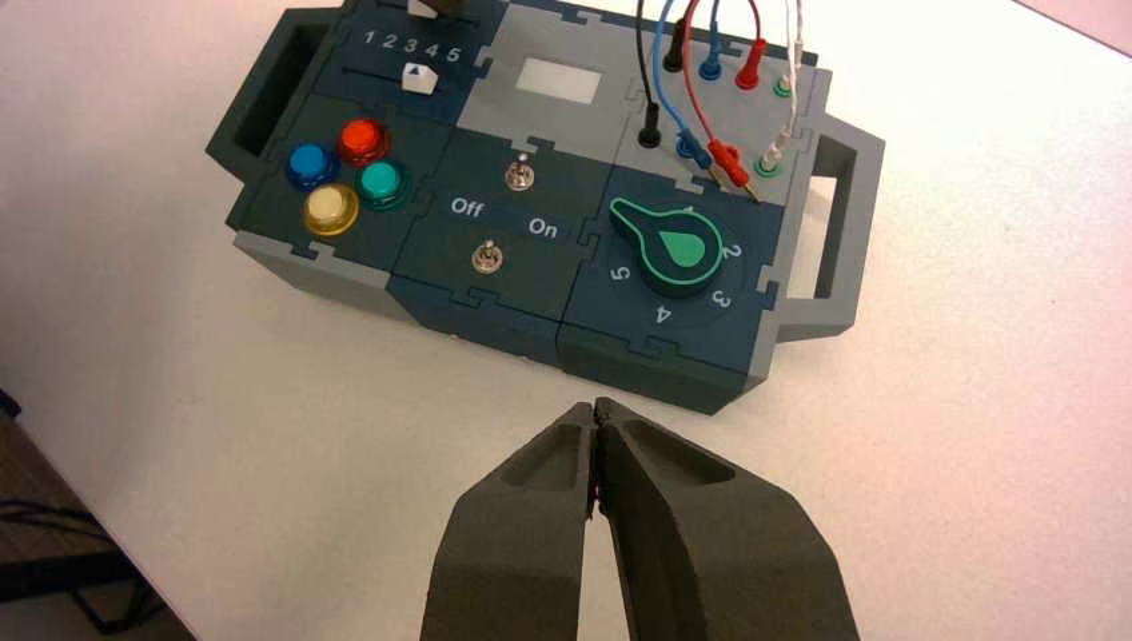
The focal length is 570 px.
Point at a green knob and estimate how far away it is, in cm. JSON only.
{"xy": [673, 237], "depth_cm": 28.9}
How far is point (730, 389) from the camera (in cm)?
28.8
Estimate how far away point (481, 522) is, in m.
0.08
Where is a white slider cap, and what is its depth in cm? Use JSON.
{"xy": [418, 76], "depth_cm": 33.6}
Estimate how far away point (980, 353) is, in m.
0.37
